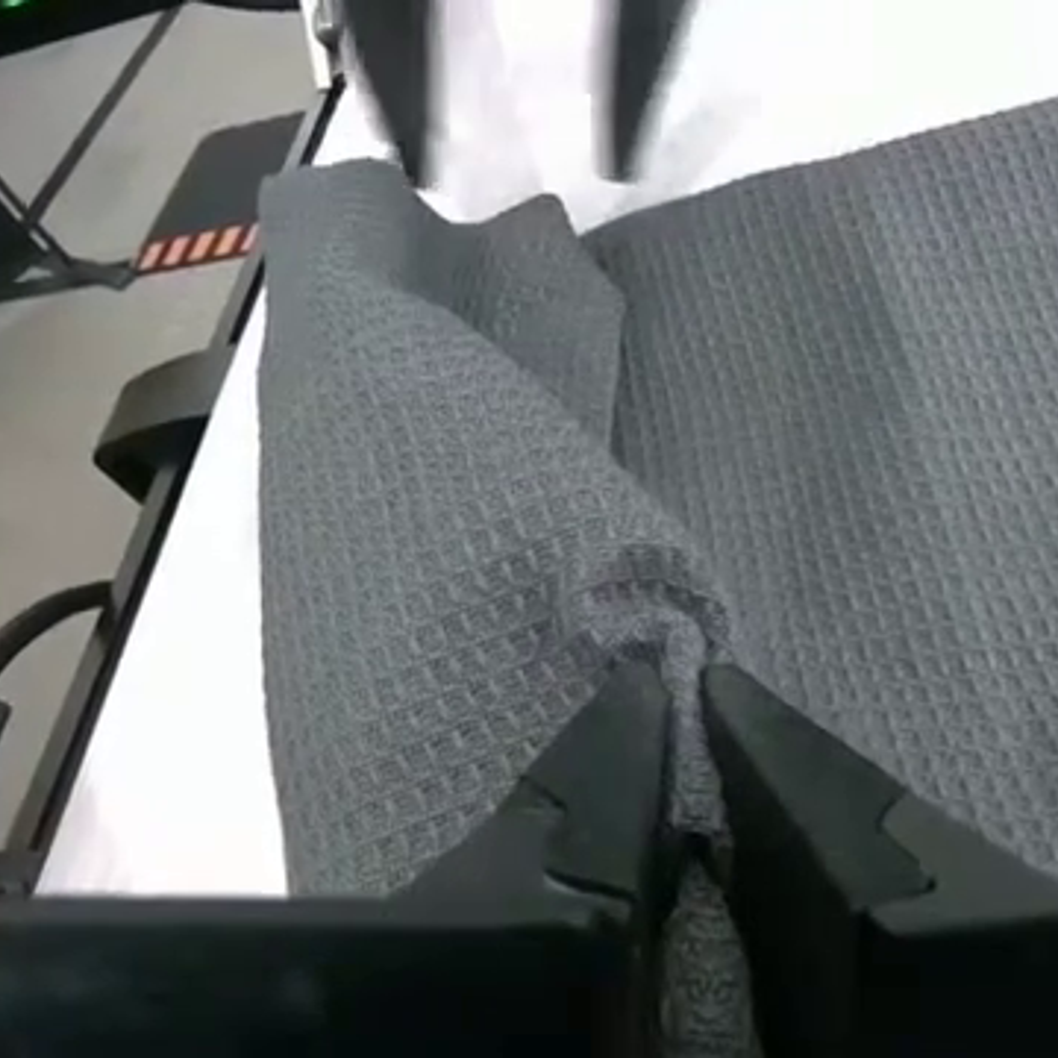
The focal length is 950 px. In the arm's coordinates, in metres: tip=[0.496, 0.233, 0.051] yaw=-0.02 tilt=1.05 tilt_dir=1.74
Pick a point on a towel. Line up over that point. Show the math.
Towel: pixel (665, 612)
Spot straight below the gripper: (758, 831)
Offset right in the picture ≈ -0.001 m
Offset up in the picture ≈ 0.010 m
Picture right, in the arm's axes = (cos(yaw), sin(yaw)) = (cos(-0.02), sin(-0.02)) = (1.000, -0.020)
Picture up, in the arm's axes = (-sin(yaw), cos(yaw)) = (0.020, 1.000)
Move = offset right × picture right + offset up × picture up = -0.001 × (1.000, -0.020) + 0.010 × (0.020, 1.000) = (-0.001, 0.010) m
Target = tip + move = (0.496, 0.233) + (-0.001, 0.010) = (0.495, 0.243) m
Distance to move = √((-0.001)² + 0.010²) = 0.010 m
Lined up already (within 0.02 m)? 0.010 < 0.02, so yes
